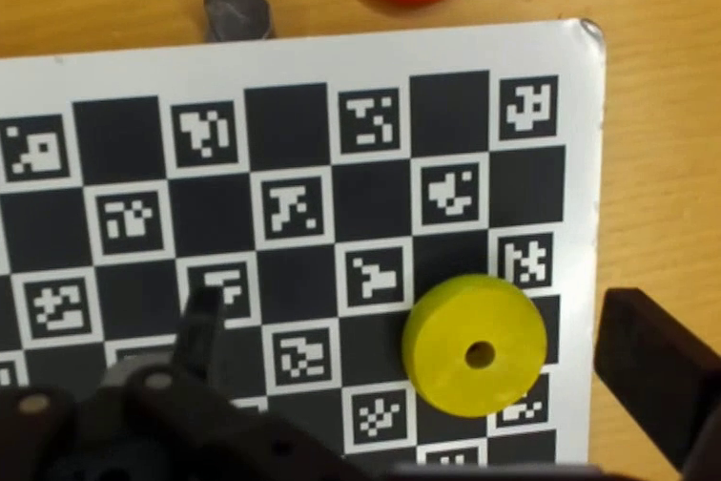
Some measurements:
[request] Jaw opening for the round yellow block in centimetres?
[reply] 4 cm
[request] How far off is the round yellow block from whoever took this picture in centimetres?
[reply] 17 cm
